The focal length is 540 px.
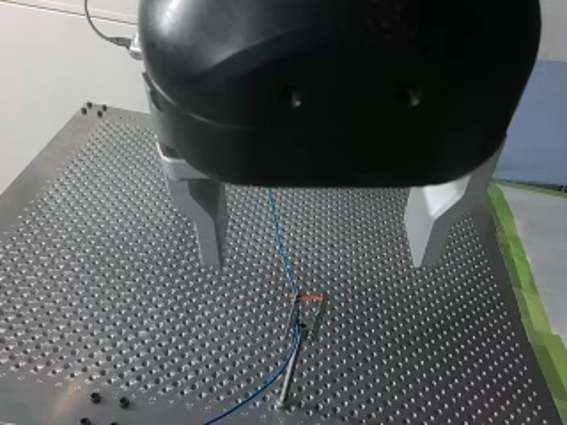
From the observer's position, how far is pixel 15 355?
0.587 m

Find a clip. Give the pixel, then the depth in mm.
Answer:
(309, 301), 724 mm

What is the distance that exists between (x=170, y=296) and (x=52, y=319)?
0.143 m

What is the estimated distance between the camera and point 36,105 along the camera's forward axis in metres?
1.616

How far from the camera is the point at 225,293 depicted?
71.9 centimetres

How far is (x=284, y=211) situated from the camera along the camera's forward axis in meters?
0.899

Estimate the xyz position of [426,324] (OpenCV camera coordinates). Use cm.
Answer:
(19.5, 15.4, 73.3)

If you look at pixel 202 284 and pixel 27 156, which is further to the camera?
pixel 27 156

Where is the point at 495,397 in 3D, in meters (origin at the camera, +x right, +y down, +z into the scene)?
(0.256, 0.224, 0.649)

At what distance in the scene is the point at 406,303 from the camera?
30.02 inches

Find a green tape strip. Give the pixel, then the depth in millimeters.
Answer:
[537,310], 799 millimeters

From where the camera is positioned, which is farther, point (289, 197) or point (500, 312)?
point (289, 197)

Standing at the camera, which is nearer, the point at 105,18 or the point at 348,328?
the point at 348,328

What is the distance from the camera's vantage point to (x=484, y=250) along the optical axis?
0.903m

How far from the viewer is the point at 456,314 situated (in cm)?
76.1

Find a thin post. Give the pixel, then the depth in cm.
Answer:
[293, 363], 55.9 cm

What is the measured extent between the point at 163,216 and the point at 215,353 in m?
0.279

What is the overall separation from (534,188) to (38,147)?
1426 millimetres

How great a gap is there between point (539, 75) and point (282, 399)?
3.671ft

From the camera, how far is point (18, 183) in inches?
33.20
